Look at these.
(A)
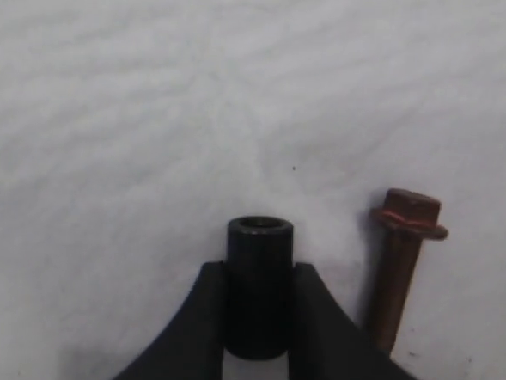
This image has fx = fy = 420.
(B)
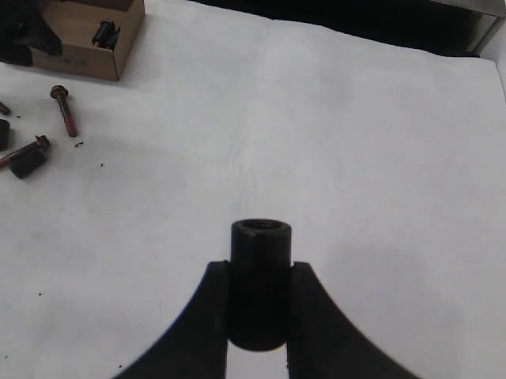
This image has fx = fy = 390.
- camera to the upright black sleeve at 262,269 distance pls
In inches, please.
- From the lens, the upright black sleeve at 262,269 is about 4.1 inches away.
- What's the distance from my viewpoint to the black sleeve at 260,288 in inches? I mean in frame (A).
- The camera sees the black sleeve at 260,288 at a depth of 4.0 inches.
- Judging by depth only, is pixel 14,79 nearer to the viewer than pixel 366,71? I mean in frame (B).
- Yep.
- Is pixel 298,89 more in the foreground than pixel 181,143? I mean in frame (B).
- Nope.
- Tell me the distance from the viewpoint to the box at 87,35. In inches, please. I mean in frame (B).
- The depth of the box at 87,35 is 21.3 inches.
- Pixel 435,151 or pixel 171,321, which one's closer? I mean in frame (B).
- Looking at pixel 171,321 and pixel 435,151, the camera sits closer to pixel 171,321.
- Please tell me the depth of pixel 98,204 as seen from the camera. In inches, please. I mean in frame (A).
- The distance from the camera to pixel 98,204 is 4.5 inches.
